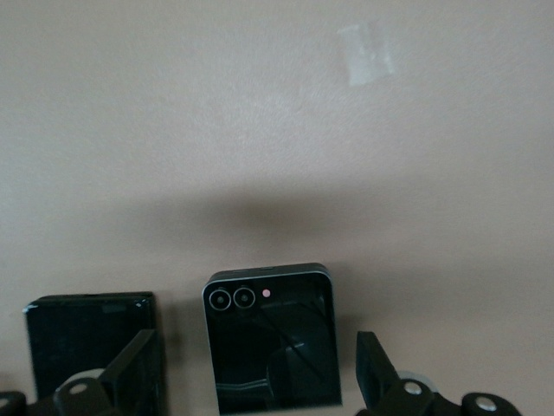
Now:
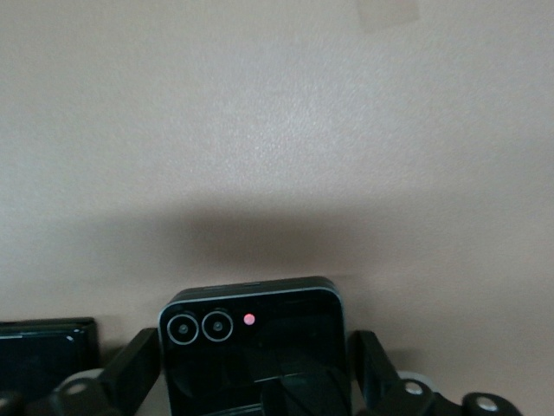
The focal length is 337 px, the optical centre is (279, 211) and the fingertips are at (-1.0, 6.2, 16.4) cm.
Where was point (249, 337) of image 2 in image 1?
[266, 305]
